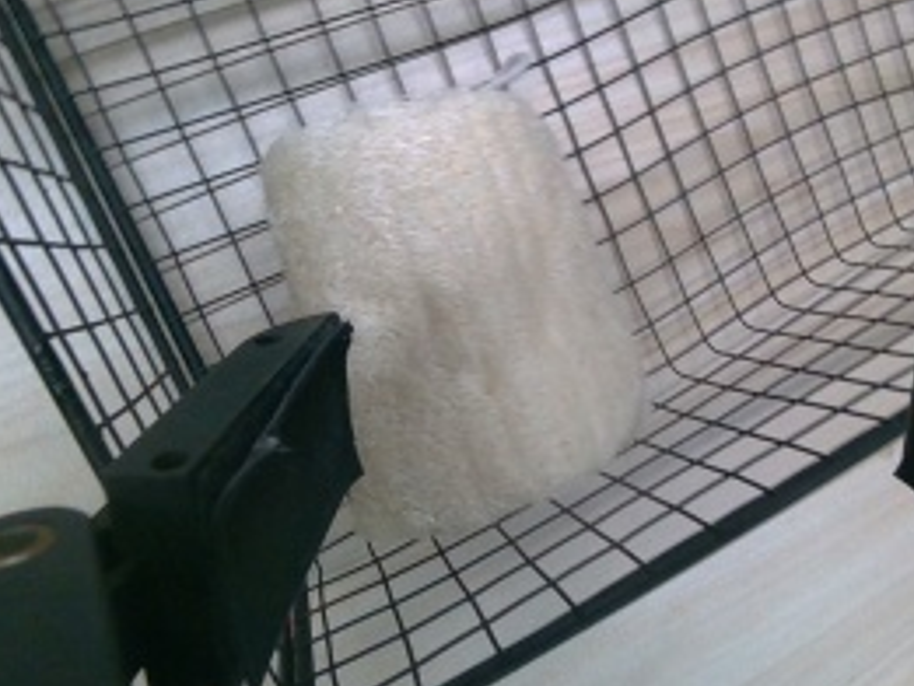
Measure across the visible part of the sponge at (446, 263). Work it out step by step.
Real size: about 7.4 cm
Edge pixels: (398, 101), (519, 504)
Size in the image = sqrt((519 - 398)^2 + (504 - 101)^2) = 421 px
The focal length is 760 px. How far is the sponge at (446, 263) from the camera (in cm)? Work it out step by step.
Distance from the camera = focal length * real size / size in the image = 760 * 7.4 / 421 = 13.4 cm
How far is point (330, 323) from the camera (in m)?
0.096
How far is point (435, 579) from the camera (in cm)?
19.5
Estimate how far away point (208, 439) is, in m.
0.067
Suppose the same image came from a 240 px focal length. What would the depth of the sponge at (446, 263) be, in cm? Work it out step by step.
Distance from the camera = focal length * real size / size in the image = 240 * 7.4 / 421 = 4.2 cm
